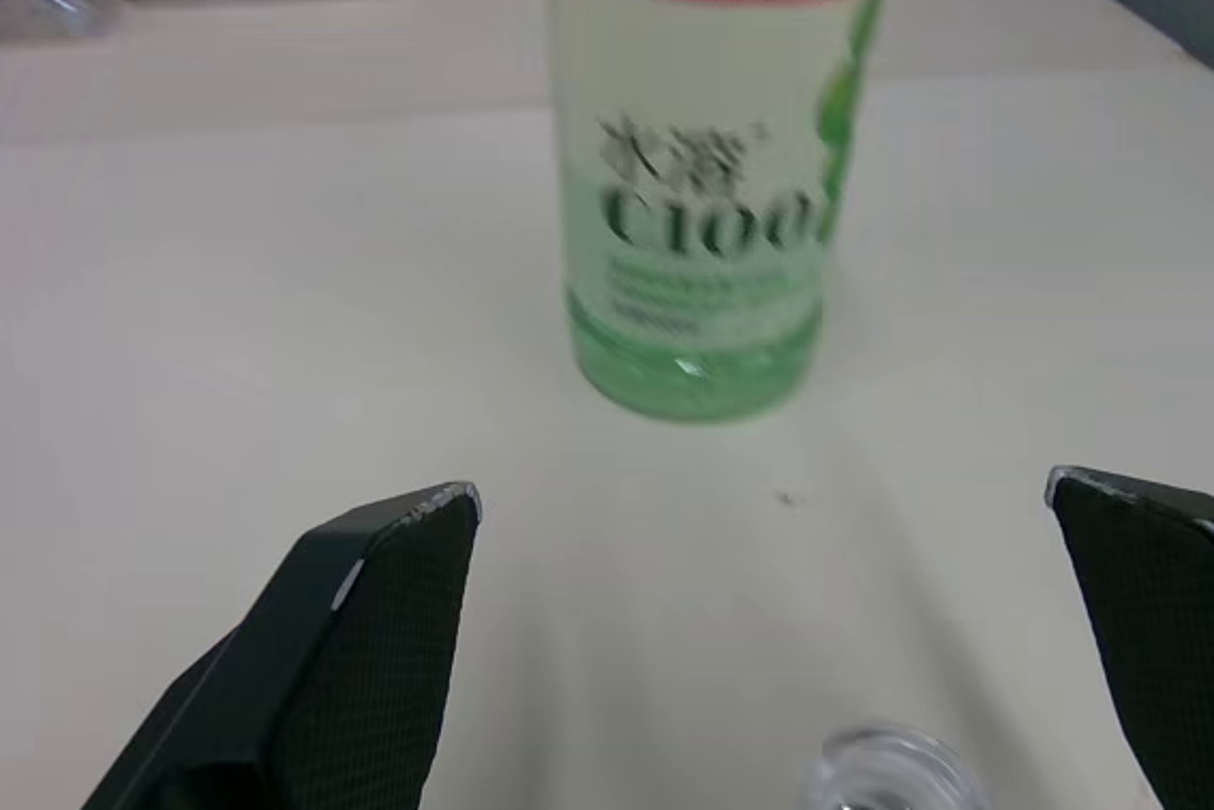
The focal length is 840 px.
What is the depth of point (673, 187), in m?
0.156
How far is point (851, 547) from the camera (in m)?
0.175
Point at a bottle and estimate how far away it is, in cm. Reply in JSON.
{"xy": [711, 52], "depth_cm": 14.0}
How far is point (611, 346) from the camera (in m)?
0.183
